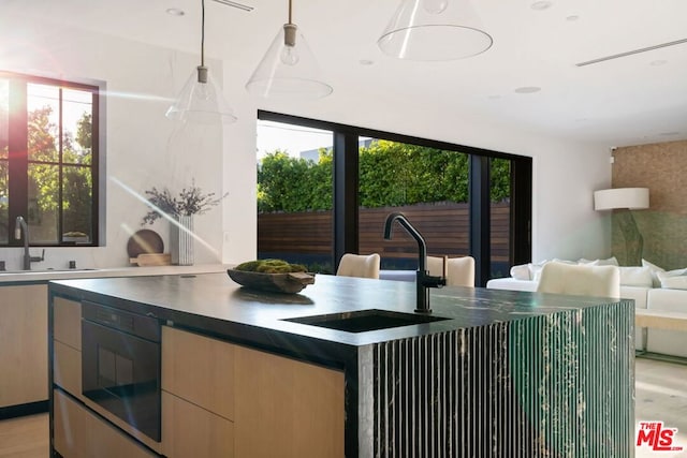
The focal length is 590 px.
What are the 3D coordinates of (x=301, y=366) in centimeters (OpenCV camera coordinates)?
(-9, 29, 124)

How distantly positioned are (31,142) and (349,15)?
2408 mm

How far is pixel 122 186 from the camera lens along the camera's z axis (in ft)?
14.6

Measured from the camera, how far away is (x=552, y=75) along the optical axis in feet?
17.8

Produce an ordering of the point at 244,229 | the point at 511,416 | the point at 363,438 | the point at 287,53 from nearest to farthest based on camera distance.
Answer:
the point at 363,438, the point at 511,416, the point at 287,53, the point at 244,229

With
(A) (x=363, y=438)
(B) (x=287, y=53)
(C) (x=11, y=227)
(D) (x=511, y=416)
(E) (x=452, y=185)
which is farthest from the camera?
(E) (x=452, y=185)

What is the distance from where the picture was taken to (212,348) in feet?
5.08

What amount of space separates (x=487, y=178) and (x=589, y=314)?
653 centimetres

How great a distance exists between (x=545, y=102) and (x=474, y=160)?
64.2 inches

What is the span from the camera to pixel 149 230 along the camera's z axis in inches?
179

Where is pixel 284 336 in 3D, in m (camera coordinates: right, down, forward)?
(-0.13, 0.23, 1.28)

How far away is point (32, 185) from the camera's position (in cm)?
416

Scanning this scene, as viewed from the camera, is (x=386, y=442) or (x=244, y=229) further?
(x=244, y=229)

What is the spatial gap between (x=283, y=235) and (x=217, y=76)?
1756 millimetres

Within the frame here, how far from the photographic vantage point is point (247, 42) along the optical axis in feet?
14.8

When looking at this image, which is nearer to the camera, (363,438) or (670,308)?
(363,438)

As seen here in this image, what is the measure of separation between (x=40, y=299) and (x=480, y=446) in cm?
301

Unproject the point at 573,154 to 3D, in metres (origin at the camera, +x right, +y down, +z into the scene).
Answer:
(3.60, -1.16, 9.14)

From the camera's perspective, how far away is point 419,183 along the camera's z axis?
7.33 metres

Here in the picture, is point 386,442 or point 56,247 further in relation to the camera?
point 56,247

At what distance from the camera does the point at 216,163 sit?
496cm

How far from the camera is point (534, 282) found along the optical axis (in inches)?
222

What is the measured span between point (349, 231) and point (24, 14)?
3.40 meters
